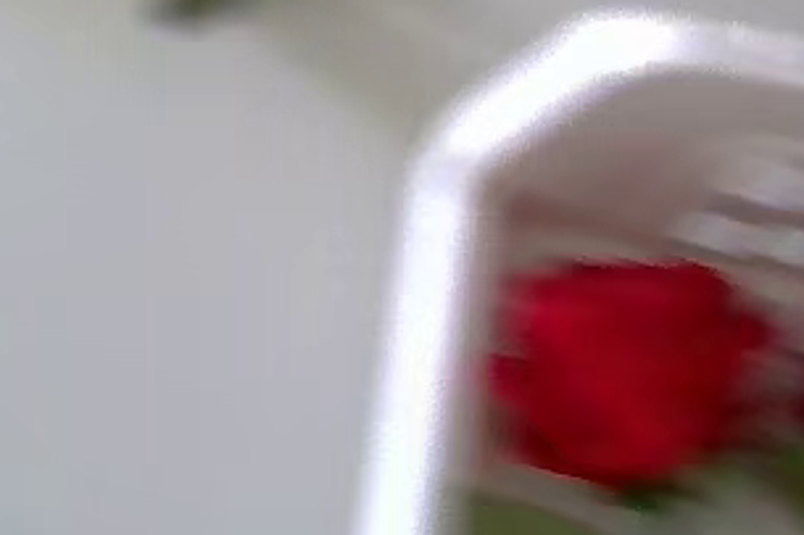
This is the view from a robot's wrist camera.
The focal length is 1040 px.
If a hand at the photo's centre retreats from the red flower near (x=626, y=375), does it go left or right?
Left
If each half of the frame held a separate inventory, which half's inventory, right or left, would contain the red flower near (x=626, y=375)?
Right
